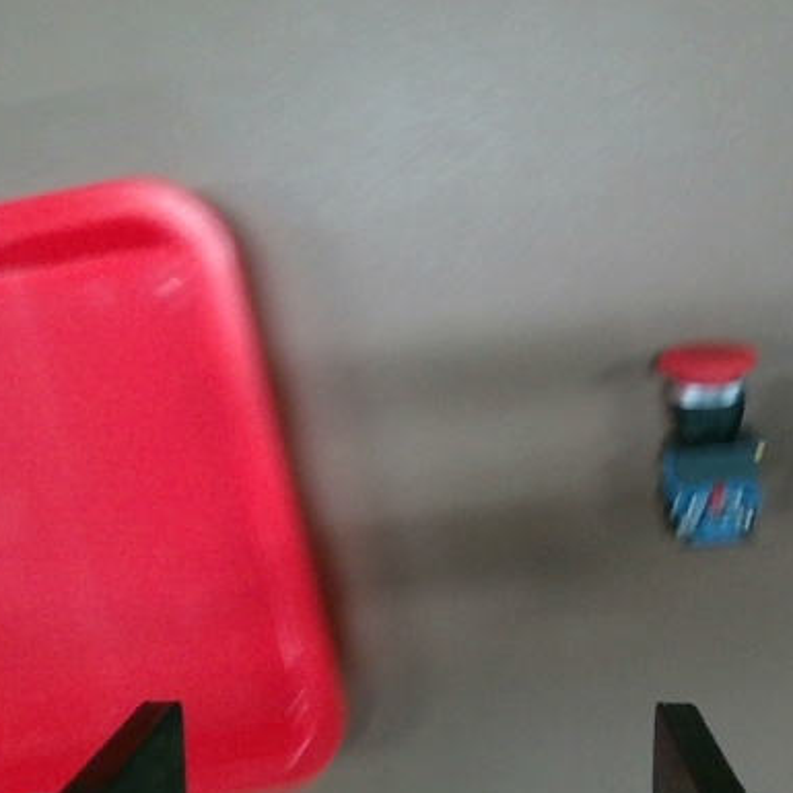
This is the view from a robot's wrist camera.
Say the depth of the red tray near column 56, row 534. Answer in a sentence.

The distance between the lens and the red tray near column 56, row 534 is 13.9 inches.

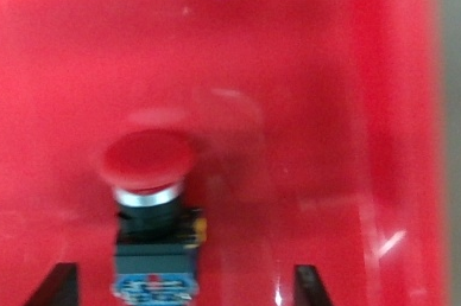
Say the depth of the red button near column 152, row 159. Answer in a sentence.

The distance between the lens and the red button near column 152, row 159 is 8.0 inches.

